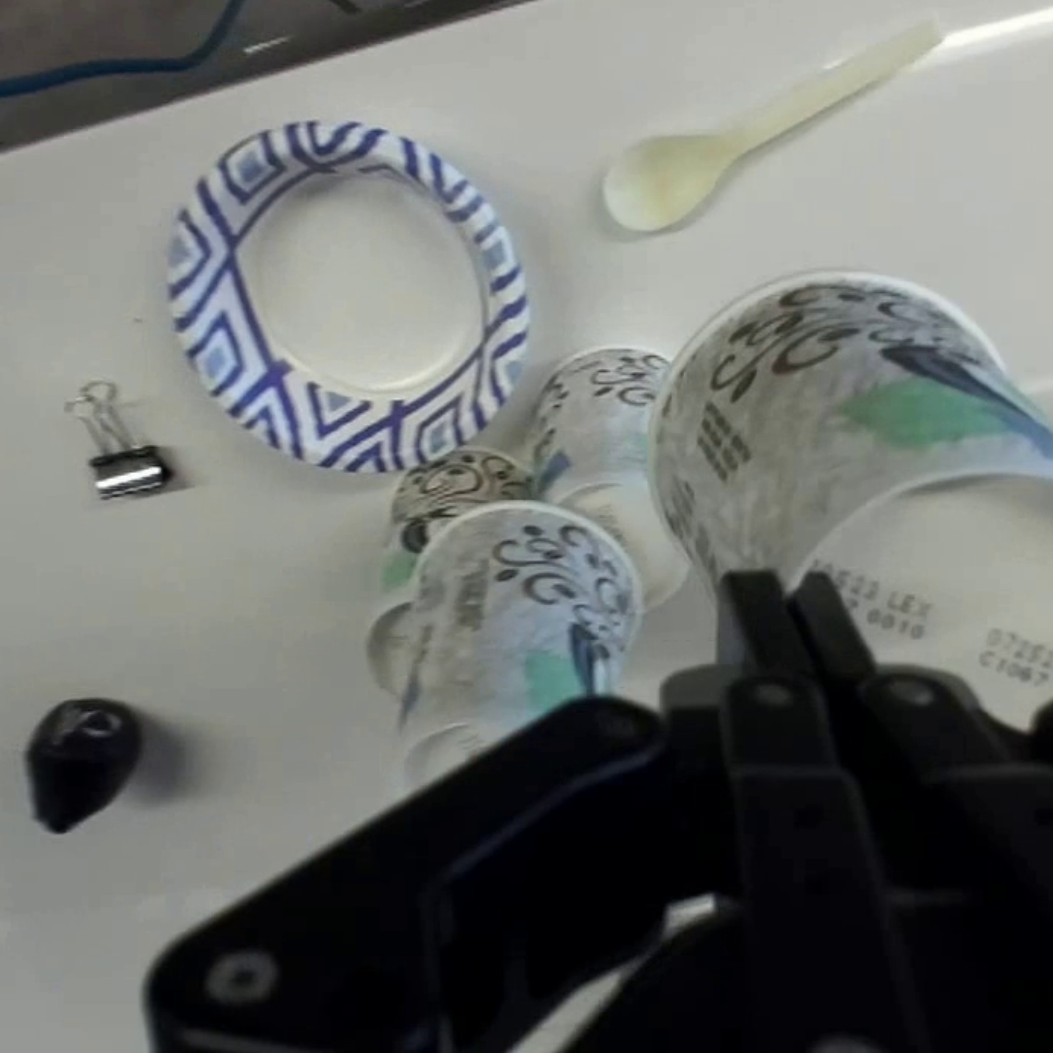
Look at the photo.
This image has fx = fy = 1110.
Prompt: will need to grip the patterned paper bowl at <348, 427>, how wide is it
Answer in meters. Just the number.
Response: 0.152

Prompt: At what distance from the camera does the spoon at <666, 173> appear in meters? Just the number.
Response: 0.461

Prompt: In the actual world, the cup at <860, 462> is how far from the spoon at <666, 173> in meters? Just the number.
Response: 0.318

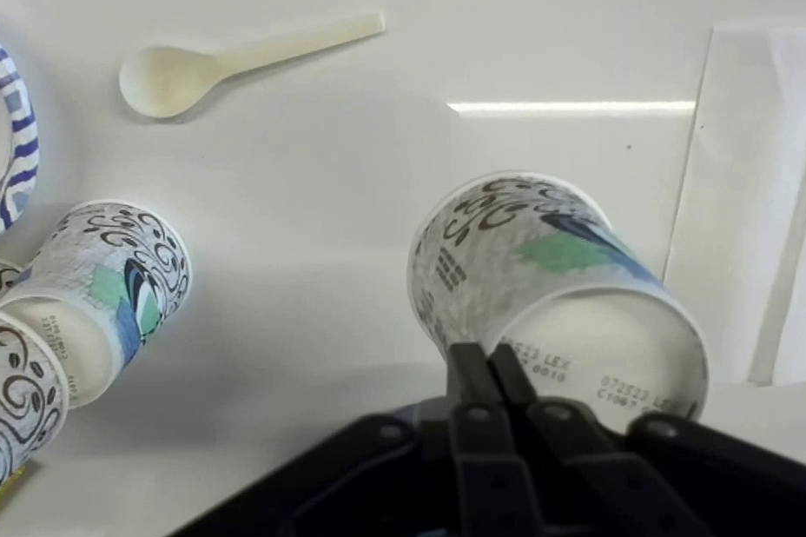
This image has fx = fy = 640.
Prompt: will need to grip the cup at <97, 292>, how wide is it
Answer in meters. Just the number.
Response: 0.072

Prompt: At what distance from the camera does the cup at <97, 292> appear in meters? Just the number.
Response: 0.302

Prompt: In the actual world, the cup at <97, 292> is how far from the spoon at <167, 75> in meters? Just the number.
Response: 0.129

